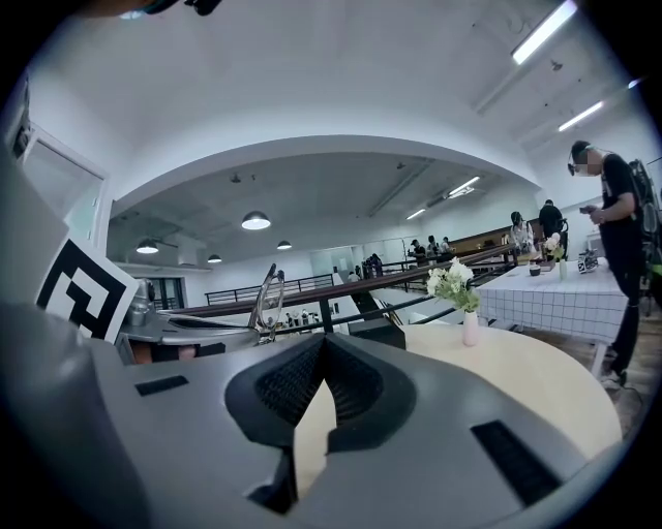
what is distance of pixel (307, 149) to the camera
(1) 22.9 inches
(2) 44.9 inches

(2)

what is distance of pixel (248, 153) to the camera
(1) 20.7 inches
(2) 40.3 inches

(2)

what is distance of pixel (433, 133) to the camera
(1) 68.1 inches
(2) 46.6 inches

(2)

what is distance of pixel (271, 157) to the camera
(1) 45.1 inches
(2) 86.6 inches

(1)

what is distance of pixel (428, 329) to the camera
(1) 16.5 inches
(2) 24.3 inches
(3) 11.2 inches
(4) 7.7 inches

(2)

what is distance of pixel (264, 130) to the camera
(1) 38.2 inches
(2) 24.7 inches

(1)

